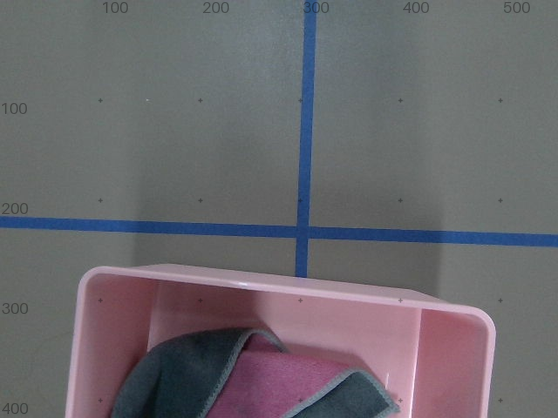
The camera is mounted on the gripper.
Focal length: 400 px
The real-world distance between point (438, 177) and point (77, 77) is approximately thirty-two centimetres.
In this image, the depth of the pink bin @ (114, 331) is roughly twenty-nine centimetres.
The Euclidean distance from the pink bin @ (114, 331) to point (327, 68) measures twenty-six centimetres.
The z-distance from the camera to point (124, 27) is thirty-five centimetres.
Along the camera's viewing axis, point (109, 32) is thirty-five centimetres out.
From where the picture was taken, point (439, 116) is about thirty-three centimetres away.
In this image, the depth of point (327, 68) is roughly thirty-four centimetres.
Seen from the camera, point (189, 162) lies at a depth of thirty-five centimetres.
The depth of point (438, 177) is thirty-three centimetres.
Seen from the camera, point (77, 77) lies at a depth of thirty-five centimetres.
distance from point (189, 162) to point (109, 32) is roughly fourteen centimetres
